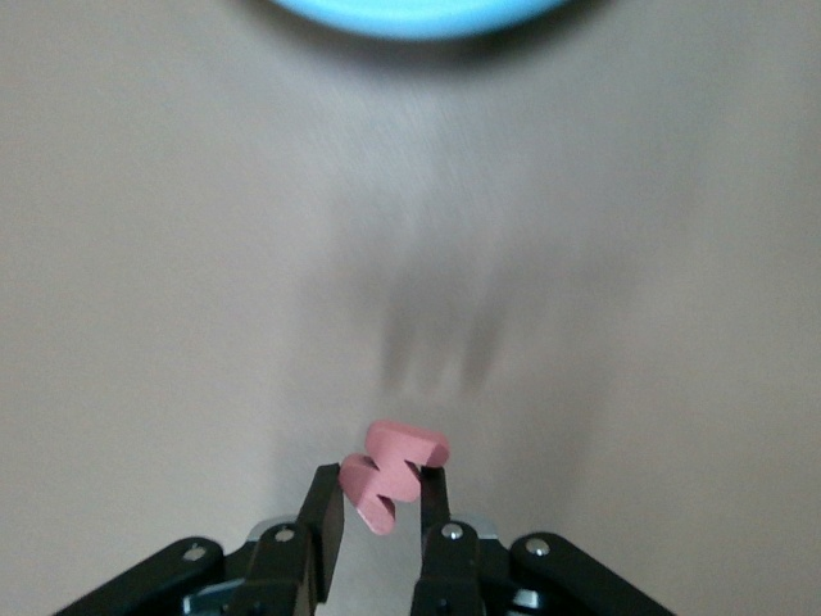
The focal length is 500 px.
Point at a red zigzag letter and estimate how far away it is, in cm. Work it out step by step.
Position in the image: (389, 467)
Opposite edges: (357, 509), (420, 428)
Apparent span = sqrt((420 - 357)^2 + (509 - 428)^2) = 103 px
Real span: about 3.1 cm
Depth = focal length * real span / apparent span = 500 * 3.1 / 103 = 15.0 cm
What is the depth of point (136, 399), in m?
0.209
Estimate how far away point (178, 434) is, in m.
0.211
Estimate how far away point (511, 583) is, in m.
0.106
